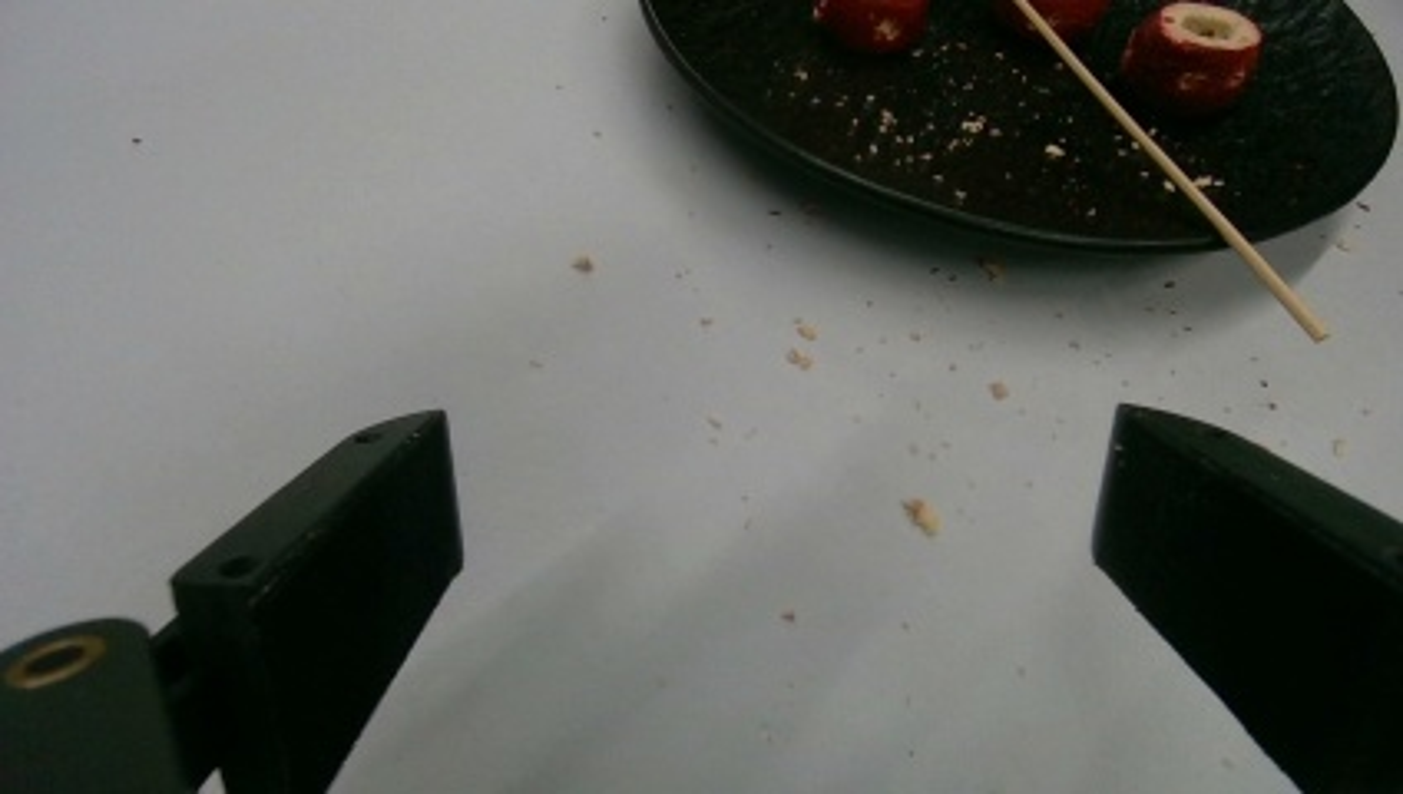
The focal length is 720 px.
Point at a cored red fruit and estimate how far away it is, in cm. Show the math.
Pixel: (1189, 57)
Opposite edges: (1134, 35), (1248, 81)
Size in pixels = √((1248 - 1134)² + (81 - 35)²) = 123 px
True size ≈ 3.0 cm
Depth = focal length · true size / size in pixels = 720 · 3.0 / 123 = 17.6 cm
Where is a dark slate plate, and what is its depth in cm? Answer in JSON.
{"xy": [928, 124], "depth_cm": 18.8}
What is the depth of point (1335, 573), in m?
0.062
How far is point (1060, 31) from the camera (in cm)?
20.8
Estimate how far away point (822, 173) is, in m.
0.156
